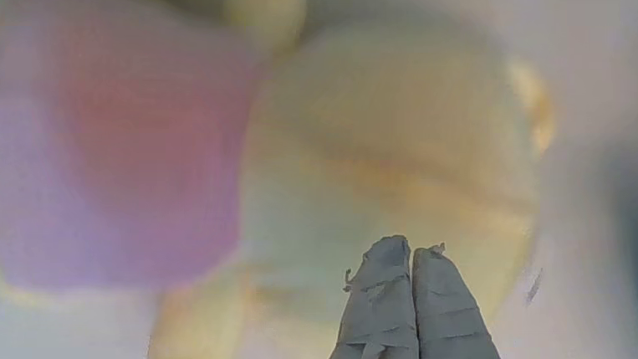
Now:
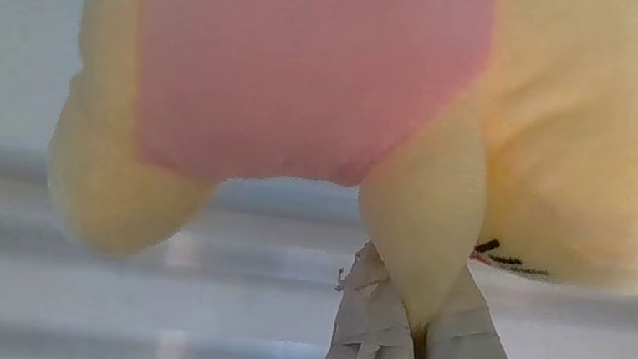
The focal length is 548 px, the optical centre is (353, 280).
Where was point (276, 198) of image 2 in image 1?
out of view
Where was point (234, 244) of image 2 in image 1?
out of view
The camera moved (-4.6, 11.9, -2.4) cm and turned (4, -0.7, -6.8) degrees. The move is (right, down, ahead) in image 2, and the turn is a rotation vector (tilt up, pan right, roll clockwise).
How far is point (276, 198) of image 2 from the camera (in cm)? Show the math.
Match in image 1: out of view, so can't triangulate
Depth: about 23.8 cm
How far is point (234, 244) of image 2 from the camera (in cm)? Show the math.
Match in image 1: out of view, so can't triangulate
Depth: about 23.3 cm
